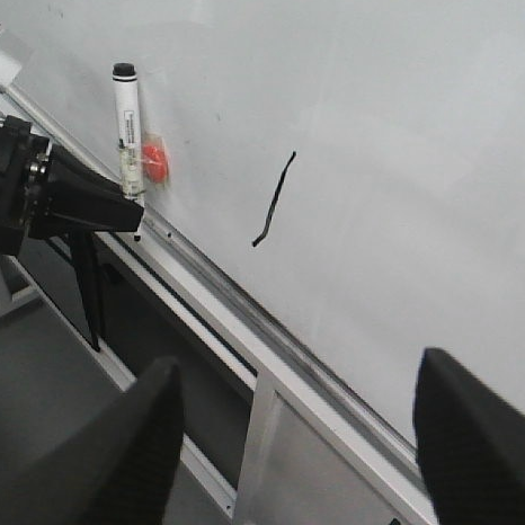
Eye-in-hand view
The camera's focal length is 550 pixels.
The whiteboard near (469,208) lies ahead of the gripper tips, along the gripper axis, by 12.2 centimeters.
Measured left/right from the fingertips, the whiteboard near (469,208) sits 7.0 centimeters right.
